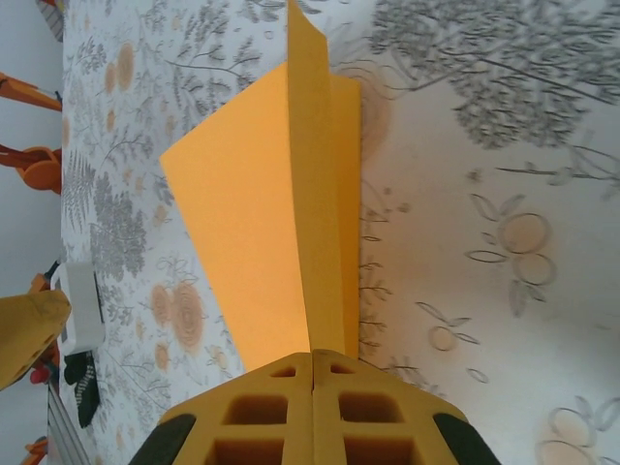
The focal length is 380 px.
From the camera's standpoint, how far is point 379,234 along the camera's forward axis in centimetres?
14.1

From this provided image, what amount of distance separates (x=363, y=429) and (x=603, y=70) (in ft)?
0.329

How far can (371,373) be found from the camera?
3.09 inches

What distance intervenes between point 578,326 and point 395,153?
0.075m

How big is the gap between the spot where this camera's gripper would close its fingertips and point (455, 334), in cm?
5.3

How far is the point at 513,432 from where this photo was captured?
0.358 feet

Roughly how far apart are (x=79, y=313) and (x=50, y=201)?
0.894 feet

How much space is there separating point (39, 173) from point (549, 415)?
0.648 m

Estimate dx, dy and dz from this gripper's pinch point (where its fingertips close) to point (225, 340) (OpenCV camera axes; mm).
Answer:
(-50, 28, 126)

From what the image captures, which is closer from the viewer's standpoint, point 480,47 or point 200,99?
point 480,47

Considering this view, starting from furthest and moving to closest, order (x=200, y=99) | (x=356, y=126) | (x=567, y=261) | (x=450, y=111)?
(x=200, y=99) > (x=356, y=126) > (x=450, y=111) > (x=567, y=261)

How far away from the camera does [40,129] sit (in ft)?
1.756

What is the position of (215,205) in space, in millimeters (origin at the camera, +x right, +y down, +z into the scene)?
(-33, -9, 130)

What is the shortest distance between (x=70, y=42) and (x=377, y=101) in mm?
473

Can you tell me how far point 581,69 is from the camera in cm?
9.6

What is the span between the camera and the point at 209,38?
223mm

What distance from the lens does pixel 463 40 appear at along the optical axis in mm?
117

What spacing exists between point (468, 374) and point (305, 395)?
7.1 centimetres

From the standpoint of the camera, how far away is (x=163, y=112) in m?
0.272

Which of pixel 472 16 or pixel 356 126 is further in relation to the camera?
pixel 356 126

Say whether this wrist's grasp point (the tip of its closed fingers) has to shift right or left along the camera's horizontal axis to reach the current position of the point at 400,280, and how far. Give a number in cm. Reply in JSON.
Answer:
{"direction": "right", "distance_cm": 3.1}

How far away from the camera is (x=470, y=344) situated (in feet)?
0.387

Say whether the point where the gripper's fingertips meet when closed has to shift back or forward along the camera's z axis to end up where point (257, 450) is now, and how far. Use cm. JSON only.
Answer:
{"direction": "back", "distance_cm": 3.4}

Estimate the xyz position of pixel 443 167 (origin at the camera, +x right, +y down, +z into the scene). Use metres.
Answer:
(0.043, -0.021, 0.123)

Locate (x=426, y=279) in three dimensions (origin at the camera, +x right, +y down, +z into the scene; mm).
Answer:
(39, 16, 128)

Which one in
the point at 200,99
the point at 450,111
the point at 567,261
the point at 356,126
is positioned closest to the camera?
the point at 567,261

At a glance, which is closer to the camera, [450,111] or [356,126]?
[450,111]
